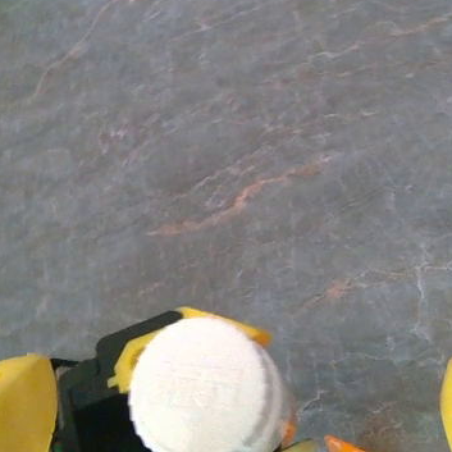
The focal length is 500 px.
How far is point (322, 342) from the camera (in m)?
0.37
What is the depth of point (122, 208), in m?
0.49
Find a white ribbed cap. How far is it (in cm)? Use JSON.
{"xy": [209, 400], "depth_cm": 14.2}
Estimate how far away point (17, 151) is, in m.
0.59
